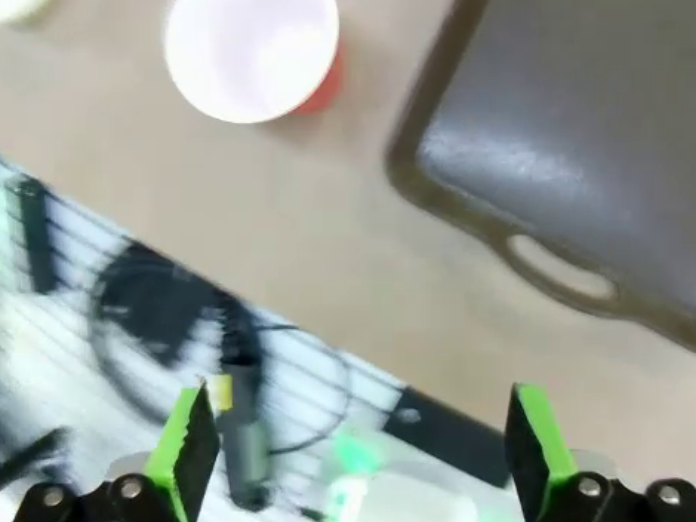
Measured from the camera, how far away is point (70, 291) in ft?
2.029

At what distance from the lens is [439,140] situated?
1.182 ft

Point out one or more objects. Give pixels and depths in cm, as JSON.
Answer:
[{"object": "floor", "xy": [58, 347], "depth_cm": 64.1}]

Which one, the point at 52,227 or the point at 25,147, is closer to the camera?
the point at 25,147

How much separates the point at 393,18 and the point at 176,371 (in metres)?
0.447

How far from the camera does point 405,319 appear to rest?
0.387m

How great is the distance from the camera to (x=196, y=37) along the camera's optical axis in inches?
11.35

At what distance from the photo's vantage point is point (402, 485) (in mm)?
543

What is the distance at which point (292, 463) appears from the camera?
1.933ft

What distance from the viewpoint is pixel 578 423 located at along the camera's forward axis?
1.213 feet

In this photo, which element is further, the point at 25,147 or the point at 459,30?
the point at 25,147

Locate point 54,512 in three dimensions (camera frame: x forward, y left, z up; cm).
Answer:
(8.2, 5.4, -4.7)

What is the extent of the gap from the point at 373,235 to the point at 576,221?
0.473ft

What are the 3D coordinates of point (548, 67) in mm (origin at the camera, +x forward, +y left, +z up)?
(338, -139, 133)

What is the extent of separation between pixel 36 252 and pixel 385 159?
49.4 centimetres

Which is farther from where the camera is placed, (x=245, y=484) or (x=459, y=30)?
(x=245, y=484)

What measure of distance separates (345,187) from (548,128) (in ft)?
0.489

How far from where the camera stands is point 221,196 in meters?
0.400
